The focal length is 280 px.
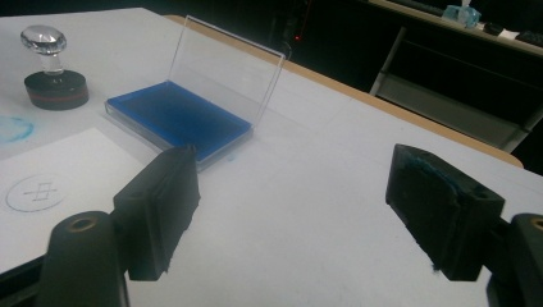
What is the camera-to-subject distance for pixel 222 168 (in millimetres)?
267

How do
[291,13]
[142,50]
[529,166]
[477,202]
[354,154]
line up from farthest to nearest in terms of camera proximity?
[291,13] → [529,166] → [142,50] → [354,154] → [477,202]

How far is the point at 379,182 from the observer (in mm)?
299

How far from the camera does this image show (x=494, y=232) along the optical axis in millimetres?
67

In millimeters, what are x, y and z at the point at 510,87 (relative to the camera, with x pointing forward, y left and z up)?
(1320, -1143, 315)

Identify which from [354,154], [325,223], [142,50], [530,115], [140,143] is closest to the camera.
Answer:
[325,223]

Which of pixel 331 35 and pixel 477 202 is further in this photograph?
pixel 331 35

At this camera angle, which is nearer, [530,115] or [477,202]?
[477,202]

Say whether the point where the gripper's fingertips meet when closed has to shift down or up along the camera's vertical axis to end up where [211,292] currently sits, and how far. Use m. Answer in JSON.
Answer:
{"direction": "down", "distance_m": 0.082}

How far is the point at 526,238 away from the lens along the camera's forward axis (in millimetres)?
56

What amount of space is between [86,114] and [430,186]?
12.76 inches

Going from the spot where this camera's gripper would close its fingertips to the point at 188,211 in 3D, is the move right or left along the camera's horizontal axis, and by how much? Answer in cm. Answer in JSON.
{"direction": "left", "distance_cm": 3.5}

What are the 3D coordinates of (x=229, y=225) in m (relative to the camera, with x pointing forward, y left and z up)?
(0.218, 0.032, -0.057)

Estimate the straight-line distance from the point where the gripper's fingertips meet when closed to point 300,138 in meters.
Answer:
0.225

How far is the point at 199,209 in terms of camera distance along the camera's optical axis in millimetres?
224

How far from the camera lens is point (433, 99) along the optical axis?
5.002 feet

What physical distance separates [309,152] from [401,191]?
0.224 meters

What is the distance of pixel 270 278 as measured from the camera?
191 mm

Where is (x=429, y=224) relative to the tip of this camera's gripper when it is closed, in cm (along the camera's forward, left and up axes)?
(-3.4, -3.6, -1.4)

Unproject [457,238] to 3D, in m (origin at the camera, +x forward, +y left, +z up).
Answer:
(0.070, -0.047, -0.021)

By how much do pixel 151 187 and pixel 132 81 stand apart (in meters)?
0.348

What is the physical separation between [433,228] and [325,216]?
0.171 m

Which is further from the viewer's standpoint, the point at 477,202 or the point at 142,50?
the point at 142,50

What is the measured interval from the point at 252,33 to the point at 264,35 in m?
0.073

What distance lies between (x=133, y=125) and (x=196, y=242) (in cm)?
14.8

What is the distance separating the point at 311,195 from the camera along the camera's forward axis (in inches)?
10.37

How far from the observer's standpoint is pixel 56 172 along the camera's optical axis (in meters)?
0.225
